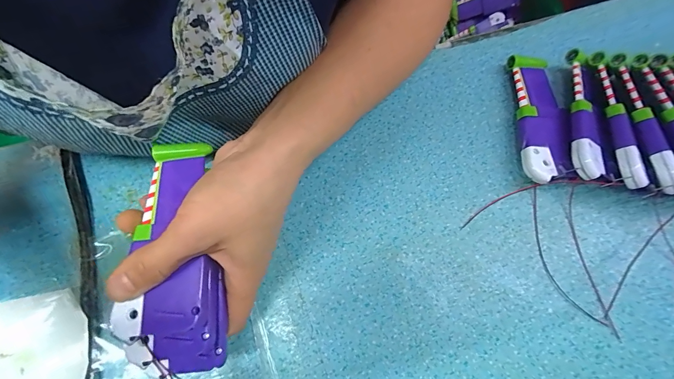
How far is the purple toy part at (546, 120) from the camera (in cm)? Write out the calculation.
Edge pixels: (529, 56), (550, 181)
Real size ≈ 10.8 cm
Size in pixels = √((550 - 529)² + (181 - 56)²) = 127 px
Focal length ≈ 330 px
Depth = focal length × real size / size in pixels = 330 × 10.8 / 127 = 28.1 cm
